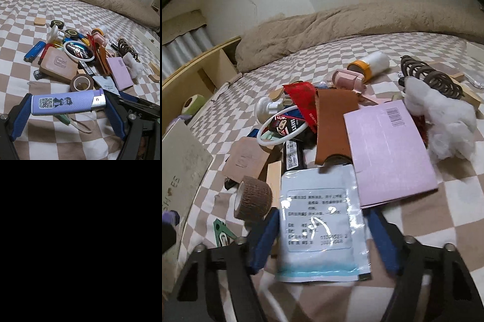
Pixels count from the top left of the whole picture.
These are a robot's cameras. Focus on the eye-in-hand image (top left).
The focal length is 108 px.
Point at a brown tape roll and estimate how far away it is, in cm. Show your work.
Location: (81, 82)
Edge pixels: (70, 83), (93, 80)
Size in pixels = sqrt((93 - 70)**2 + (83 - 80)**2) = 23 px
Actual size ~ 4.2 cm
Depth = focal length * actual size / size in pixels = 108 * 4.2 / 23 = 19.7 cm
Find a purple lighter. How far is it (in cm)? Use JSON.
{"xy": [66, 101], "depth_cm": 10.1}
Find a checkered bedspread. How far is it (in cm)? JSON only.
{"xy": [40, 142], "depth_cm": 12.1}
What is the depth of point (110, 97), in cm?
9.9
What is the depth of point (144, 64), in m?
0.382
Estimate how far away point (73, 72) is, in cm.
22.0
